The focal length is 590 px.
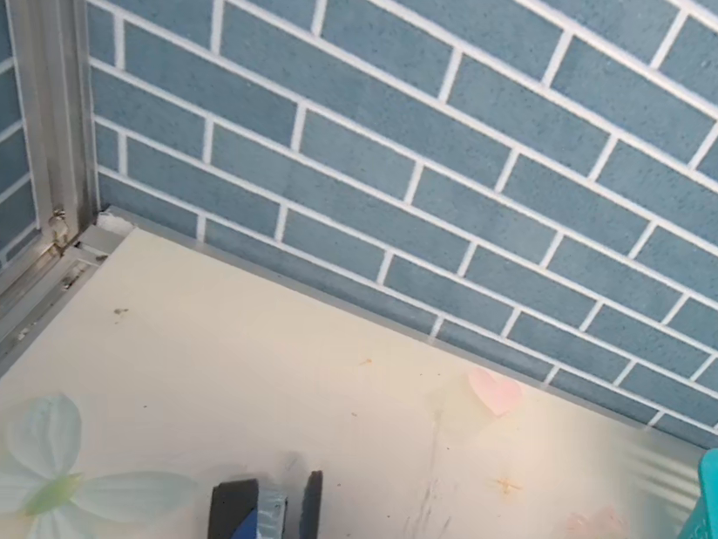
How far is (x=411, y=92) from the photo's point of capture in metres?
0.458

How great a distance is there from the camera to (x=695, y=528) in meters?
0.350

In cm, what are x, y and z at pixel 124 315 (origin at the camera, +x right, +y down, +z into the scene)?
(-15.9, 3.6, 47.3)

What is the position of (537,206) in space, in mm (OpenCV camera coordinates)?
(144, -47, 470)

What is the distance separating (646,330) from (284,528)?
0.352 m

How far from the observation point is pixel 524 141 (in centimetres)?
44.9

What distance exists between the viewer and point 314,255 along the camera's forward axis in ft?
1.837

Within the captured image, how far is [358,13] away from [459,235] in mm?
165

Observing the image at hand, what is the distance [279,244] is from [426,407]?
0.632ft

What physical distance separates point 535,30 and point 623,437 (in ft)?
1.085

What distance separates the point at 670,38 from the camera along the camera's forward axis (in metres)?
0.383

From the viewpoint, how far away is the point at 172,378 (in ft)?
1.446

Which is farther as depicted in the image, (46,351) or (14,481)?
(46,351)

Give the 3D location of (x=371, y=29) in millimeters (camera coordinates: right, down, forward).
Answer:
(15, -147, 445)

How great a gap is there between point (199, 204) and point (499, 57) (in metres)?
0.279

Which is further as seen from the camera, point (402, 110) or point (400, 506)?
point (402, 110)

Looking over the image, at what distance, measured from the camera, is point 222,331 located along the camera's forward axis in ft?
1.583

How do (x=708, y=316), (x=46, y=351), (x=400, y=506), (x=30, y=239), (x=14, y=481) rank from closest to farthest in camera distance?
(x=14, y=481) → (x=400, y=506) → (x=46, y=351) → (x=708, y=316) → (x=30, y=239)

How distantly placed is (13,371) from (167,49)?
23.1 centimetres

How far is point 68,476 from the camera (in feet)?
1.229

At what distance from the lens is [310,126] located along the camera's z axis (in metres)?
0.497

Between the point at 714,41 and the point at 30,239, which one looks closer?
the point at 714,41

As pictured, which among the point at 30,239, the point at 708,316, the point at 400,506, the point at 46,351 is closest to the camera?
the point at 400,506
